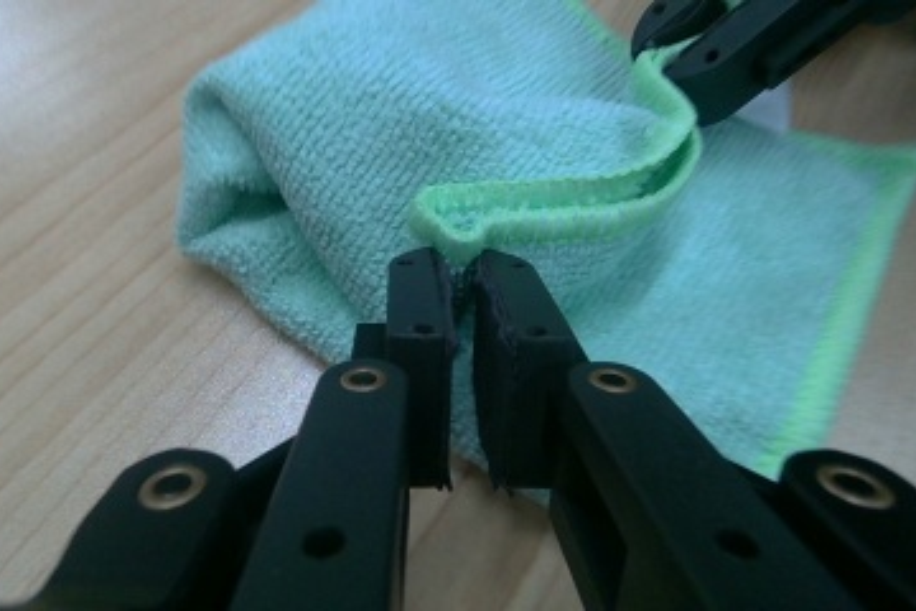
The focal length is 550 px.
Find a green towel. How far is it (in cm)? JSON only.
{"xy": [459, 126], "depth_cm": 9.8}
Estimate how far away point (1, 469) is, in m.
0.11
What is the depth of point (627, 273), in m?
0.12
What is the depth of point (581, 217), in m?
0.10
